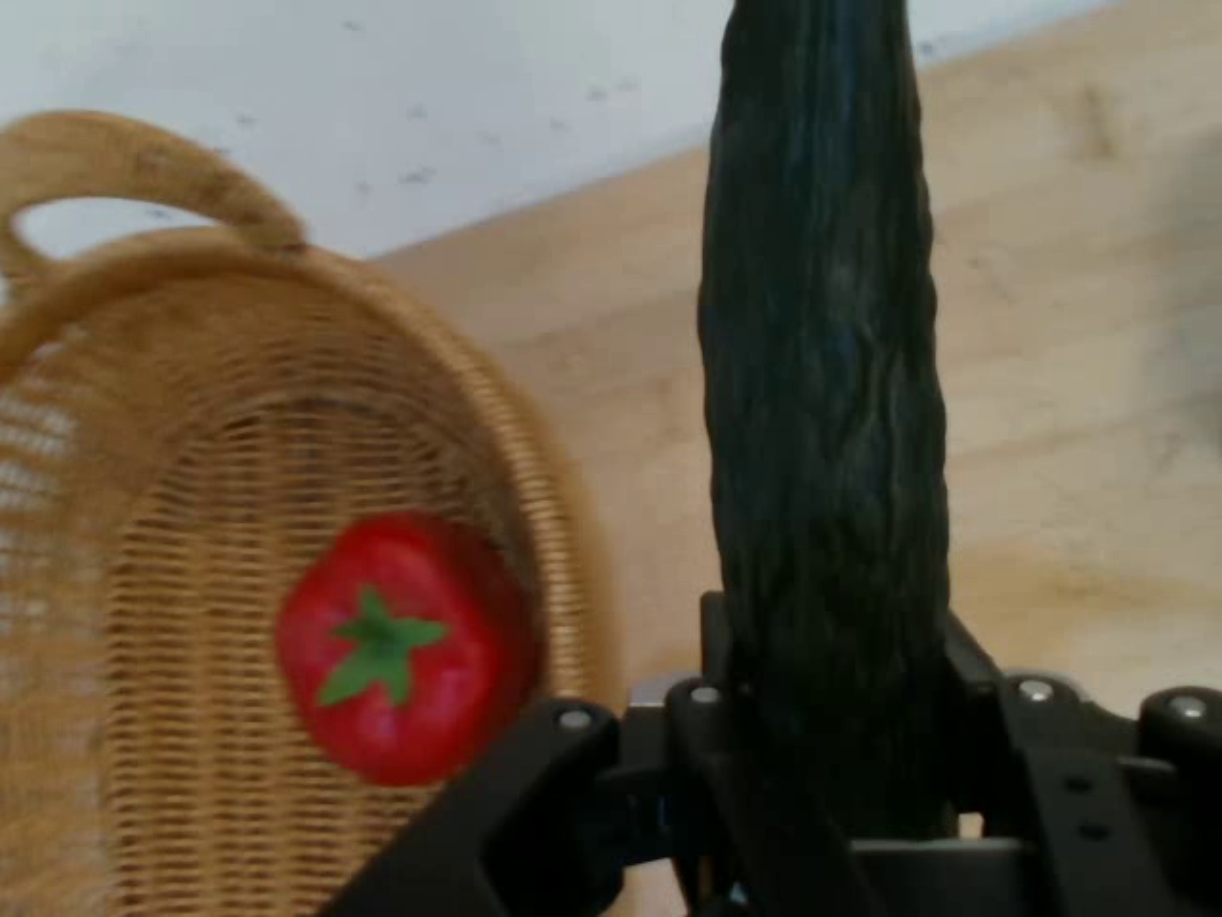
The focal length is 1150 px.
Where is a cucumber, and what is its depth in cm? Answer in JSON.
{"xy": [823, 384], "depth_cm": 13.6}
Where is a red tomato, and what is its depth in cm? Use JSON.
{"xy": [401, 646], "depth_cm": 33.8}
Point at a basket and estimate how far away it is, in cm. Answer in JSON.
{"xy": [172, 574], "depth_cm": 42.2}
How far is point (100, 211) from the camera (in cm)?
44.4
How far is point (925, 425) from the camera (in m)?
0.140
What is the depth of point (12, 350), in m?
0.383
